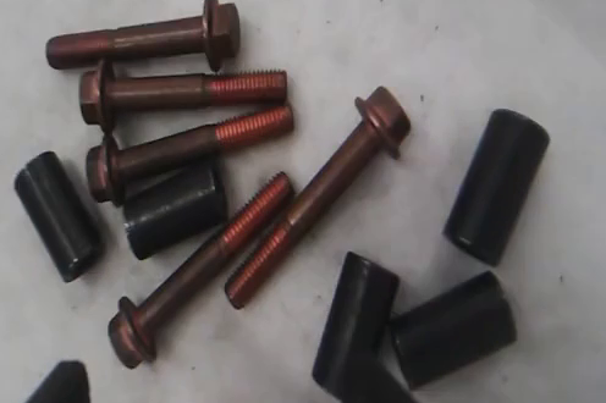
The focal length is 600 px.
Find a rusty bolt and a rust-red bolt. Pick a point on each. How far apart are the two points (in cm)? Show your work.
Rusty bolt: pixel (108, 95), depth ≈ 20.1 cm
Rust-red bolt: pixel (113, 166), depth ≈ 19.8 cm
Difference in the image plane ≈ 2.4 cm
Depth difference = 20.1 - 19.8 = 0.3 cm
Total distance = √(difference in the image plane² + depth difference²) = √(2.4² + 0.3²) = 2.4 cm
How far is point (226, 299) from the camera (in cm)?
19.5
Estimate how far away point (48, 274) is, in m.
0.21
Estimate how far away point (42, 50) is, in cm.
21.1
